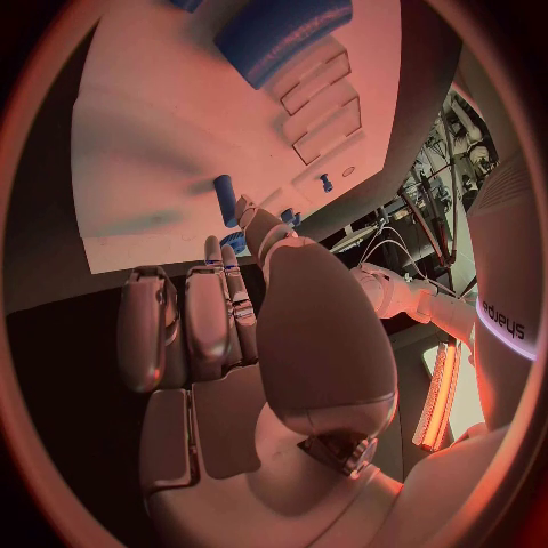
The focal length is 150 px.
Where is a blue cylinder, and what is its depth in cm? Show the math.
Position in the image: (223, 183)
Endpoints: (221, 176), (234, 226)
Span in the image = sqrt((234 - 221)^2 + (226 - 176)^2) = 52 px
Physical span: about 4.2 cm
Depth = focal length * physical span / span in the image = 150 * 4.2 / 52 = 12.1 cm
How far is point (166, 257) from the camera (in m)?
0.23
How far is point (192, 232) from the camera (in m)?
0.20
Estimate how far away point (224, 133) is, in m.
0.10
